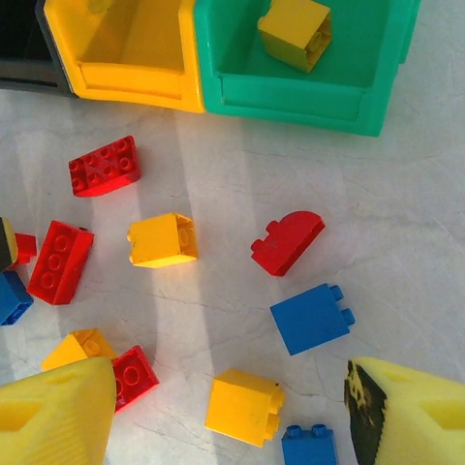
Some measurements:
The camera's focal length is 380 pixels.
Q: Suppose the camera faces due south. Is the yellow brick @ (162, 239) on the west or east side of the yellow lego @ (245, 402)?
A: east
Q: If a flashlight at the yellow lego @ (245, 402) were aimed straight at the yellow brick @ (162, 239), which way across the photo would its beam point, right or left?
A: left
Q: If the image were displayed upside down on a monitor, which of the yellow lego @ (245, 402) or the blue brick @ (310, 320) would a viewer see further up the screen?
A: the yellow lego
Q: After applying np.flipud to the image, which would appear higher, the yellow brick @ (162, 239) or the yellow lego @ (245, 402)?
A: the yellow lego
